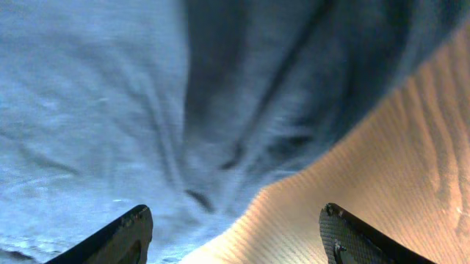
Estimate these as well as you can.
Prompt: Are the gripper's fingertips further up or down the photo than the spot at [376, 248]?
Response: up

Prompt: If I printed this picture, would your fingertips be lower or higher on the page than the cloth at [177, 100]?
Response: lower

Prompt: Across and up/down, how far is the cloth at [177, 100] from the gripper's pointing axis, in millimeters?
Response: left by 33 millimeters, up by 29 millimeters

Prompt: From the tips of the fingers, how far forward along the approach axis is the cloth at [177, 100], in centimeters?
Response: 5.9 centimeters

